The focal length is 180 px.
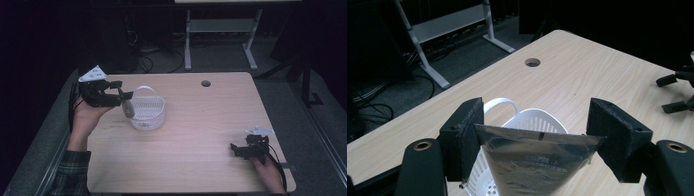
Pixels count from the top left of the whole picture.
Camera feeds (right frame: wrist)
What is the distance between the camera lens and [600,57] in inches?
22.59

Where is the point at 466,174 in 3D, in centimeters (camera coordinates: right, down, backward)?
(-2.2, 3.1, -7.3)

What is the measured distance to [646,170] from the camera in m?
0.066

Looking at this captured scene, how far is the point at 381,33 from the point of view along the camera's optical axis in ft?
3.654

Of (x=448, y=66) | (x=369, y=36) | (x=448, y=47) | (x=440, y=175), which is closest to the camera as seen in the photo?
(x=440, y=175)

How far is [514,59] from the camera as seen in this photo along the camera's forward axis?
578 millimetres

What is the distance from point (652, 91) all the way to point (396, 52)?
143.4cm

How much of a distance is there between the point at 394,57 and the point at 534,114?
52.59 inches

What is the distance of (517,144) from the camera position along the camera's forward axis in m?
0.072

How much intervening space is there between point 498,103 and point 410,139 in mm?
261

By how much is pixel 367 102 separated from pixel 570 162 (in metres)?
1.738

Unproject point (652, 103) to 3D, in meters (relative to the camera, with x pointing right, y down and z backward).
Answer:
(0.325, 0.013, -0.434)

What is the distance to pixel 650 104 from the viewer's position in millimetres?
433

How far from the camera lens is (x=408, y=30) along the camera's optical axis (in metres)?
1.376

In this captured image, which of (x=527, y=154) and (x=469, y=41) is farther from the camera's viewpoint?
(x=469, y=41)

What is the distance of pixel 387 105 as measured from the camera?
1.348 metres

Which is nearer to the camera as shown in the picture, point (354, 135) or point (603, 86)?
point (603, 86)

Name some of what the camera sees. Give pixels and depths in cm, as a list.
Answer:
- white basket [539,122]: 30.8 cm
